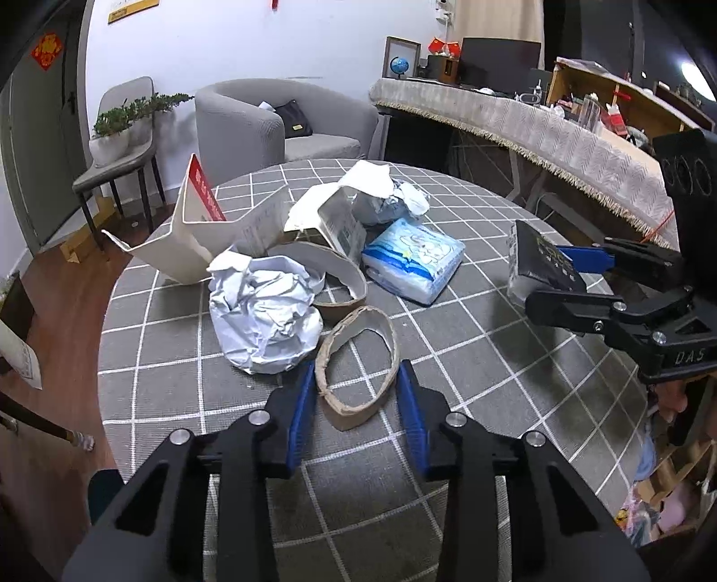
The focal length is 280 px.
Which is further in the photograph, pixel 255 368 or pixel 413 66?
pixel 413 66

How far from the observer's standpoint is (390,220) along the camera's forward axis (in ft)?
0.68

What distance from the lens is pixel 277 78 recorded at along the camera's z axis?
3.492 feet

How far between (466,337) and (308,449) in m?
0.11

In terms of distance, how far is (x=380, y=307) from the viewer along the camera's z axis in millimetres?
166

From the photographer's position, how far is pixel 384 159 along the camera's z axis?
56.35 inches

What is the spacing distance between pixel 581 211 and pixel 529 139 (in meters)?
0.37

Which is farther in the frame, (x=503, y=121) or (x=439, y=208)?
(x=503, y=121)

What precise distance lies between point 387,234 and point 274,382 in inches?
4.82

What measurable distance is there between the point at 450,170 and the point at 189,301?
1.81m

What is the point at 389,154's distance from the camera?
1.42 m

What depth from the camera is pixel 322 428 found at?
0.11 m

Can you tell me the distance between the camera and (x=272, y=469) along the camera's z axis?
0.07 meters

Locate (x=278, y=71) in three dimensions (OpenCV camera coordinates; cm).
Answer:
(-41.5, -121.2, 106.7)

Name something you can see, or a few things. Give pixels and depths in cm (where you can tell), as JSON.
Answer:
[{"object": "torn cardboard ring", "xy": [359, 358]}, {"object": "littered tabletop", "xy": [471, 358], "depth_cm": 14.4}]

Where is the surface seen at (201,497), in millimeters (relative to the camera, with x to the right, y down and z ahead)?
(-45, 58, 54)

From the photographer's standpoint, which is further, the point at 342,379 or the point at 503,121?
the point at 503,121

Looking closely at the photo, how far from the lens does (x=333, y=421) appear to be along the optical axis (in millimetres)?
107
